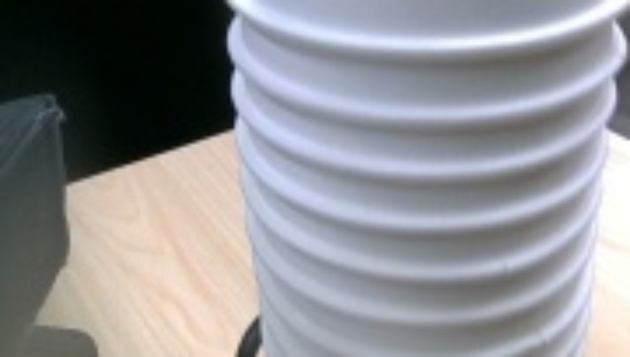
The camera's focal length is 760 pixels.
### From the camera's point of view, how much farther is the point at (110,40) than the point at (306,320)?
107.4cm

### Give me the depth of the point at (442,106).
13.8cm

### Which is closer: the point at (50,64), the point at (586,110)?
the point at (586,110)

